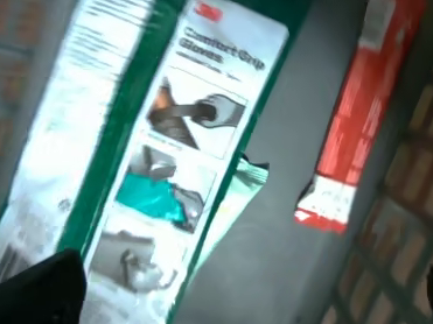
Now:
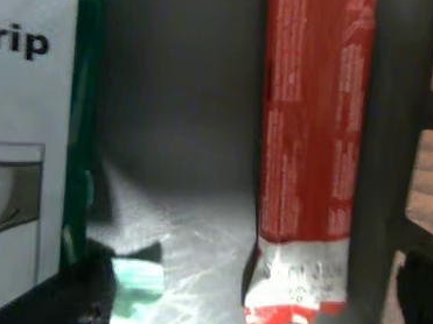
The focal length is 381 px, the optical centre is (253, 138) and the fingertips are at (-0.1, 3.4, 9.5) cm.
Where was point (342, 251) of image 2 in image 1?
[351, 192]
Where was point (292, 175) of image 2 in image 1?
[337, 146]
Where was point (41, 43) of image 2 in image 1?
[261, 65]
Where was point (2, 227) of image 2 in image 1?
[225, 124]
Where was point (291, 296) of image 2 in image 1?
[320, 207]
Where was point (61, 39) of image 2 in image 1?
[268, 65]
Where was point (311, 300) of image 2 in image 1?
[329, 214]
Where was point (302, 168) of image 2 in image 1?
[342, 145]
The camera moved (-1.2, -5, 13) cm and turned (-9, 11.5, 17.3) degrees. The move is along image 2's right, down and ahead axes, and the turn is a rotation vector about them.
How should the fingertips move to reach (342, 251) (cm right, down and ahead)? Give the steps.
Same point in image 1: (351, 192)
Lens distortion: small
Corrected for the turn = (351, 192) rotated by (9, -11.5, -17.3) degrees = (275, 113)
Shift in y = 113 - 251 = -138 px
Pixels from centre = 113 - 138 = -25 px
Depth = (focal length * move down - pixels from centre * move ahead) / shift = (381 * (-5) - (-25) * 13) / (-138) = (-1905 - (-325)) / (-138) = -1580 / (-138) = 11.4 cm
Right of the camera = (x - centre x) * depth / focal length = (342 - 253) * 11.4 / 381 = 2.7 cm
Down from the camera = (y - centre y) * depth / focal length = (251 - 138) * 11.4 / 381 = 3.4 cm
From the fingertips = (right, down, depth) - fingertips = (2.7, 3.4, 11.4) - (-0.1, 3.4, 9.5) = (2.8, 0.0, 1.9) cm
Between the fingers? no
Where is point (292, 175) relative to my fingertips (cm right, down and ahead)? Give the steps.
Same point in image 1: (337, 146)
Lens distortion: small
Corrected for the turn = (337, 146) rotated by (9, -11.5, -17.3) degrees = (250, 73)
Shift in y = 73 - 175 = -102 px
Pixels from centre = 73 - 138 = -65 px
Depth = (focal length * move down - pixels from centre * move ahead) / shift = (381 * (-5) - (-65) * 13) / (-102) = (-1905 - (-845)) / (-102) = -1060 / (-102) = 10.4 cm
Right of the camera = (x - centre x) * depth / focal length = (292 - 253) * 10.4 / 381 = 1.1 cm
Down from the camera = (y - centre y) * depth / focal length = (175 - 138) * 10.4 / 381 = 1.0 cm
From the fingertips = (right, down, depth) - fingertips = (1.1, 1.0, 10.4) - (-0.1, 3.4, 9.5) = (1.2, -2.4, 0.9) cm
Between the fingers? no
